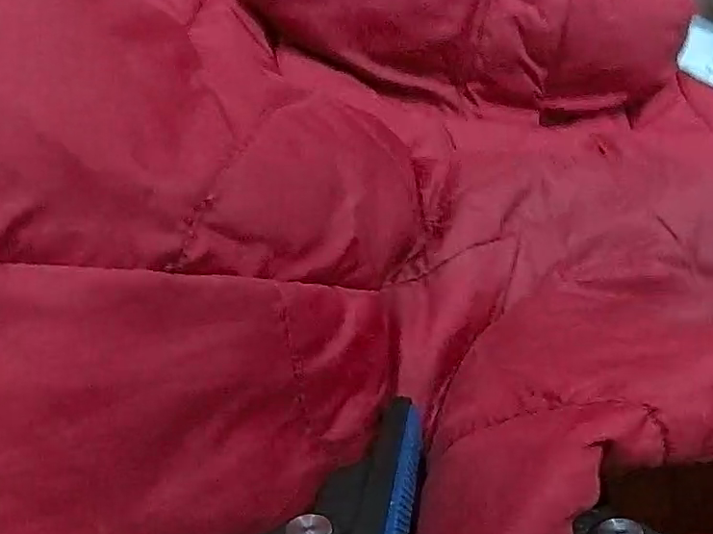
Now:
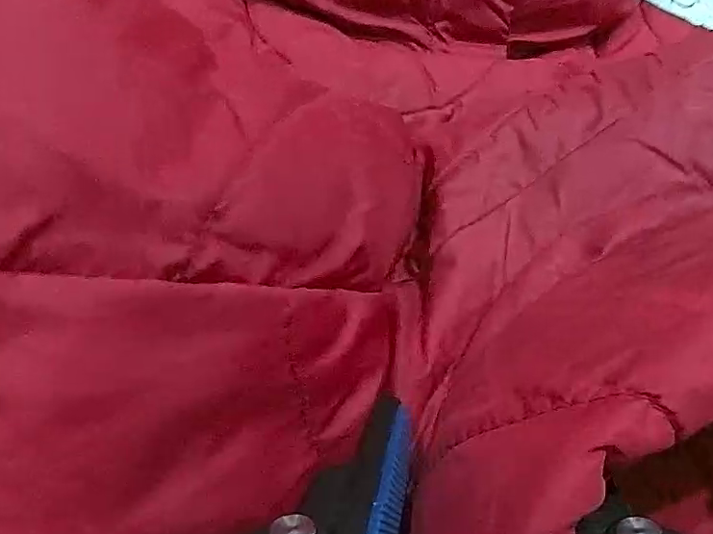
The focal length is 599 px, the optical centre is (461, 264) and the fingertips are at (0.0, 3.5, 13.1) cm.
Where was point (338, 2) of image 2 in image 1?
[369, 57]
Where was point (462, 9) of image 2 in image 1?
[496, 71]
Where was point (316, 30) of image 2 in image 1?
[343, 83]
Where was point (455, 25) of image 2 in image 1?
[488, 88]
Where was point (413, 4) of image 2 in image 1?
[446, 64]
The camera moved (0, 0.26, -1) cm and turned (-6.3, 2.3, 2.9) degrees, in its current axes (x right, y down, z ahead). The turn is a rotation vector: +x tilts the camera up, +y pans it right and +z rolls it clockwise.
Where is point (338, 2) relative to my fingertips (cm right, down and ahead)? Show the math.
Match in image 1: (369, 57)
Lens distortion: too large to triangulate
Depth by eye ≈ 24.0 cm
Right of the camera ≈ -5.4 cm
Down from the camera ≈ -11.5 cm
From the fingertips = (right, down, depth) − fingertips = (-5.4, -11.5, 24.0) − (0.0, 3.5, 13.1) = (-5.4, -15.0, 10.9) cm
Between the fingers? no
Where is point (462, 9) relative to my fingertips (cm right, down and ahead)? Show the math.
Match in image 1: (496, 71)
Lens distortion: too large to triangulate
Depth by eye ≈ 25.4 cm
Right of the camera ≈ 0.0 cm
Down from the camera ≈ -11.6 cm
From the fingertips = (right, down, depth) − fingertips = (0.0, -11.6, 25.4) − (0.0, 3.5, 13.1) = (0.0, -15.1, 12.3) cm
Between the fingers? no
